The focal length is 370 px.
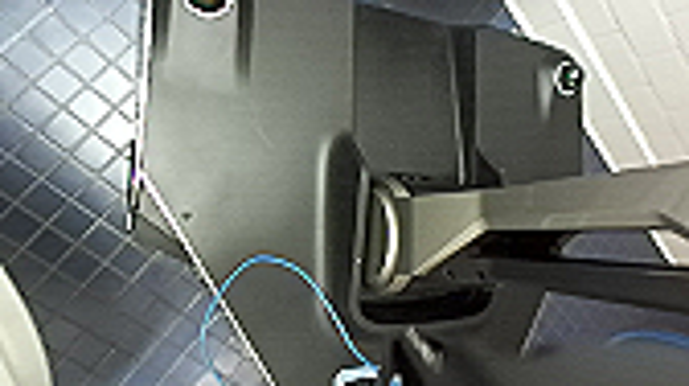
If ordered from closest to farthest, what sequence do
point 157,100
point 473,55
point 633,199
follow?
point 633,199 < point 157,100 < point 473,55

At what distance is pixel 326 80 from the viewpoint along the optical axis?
43.3 cm

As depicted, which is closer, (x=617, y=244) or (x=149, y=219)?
(x=149, y=219)

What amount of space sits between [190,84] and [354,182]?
0.199 meters

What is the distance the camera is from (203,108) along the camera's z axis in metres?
0.379

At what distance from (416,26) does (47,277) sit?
0.707 meters

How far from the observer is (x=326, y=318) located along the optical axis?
417 mm

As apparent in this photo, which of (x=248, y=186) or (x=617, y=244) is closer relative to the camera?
(x=248, y=186)

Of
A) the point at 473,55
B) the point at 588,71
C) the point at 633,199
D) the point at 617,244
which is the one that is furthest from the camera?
the point at 617,244

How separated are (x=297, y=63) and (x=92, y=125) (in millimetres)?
399

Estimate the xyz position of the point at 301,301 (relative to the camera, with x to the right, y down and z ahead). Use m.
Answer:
(-0.042, 0.109, 0.406)

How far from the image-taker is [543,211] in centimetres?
23.5

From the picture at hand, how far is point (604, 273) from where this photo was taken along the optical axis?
7.98 inches

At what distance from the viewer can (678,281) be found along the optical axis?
0.558 ft

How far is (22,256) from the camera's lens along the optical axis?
0.586 meters

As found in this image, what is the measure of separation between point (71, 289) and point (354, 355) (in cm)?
49.5

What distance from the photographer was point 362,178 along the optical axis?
1.293 ft

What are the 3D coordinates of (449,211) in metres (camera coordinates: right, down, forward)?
(0.091, 0.007, 0.307)

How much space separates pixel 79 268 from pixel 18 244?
0.096m

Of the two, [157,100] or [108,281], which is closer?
[157,100]

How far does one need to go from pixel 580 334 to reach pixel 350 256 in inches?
41.23

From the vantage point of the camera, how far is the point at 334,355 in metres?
0.422

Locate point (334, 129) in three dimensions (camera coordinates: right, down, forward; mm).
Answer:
(-6, -87, 431)
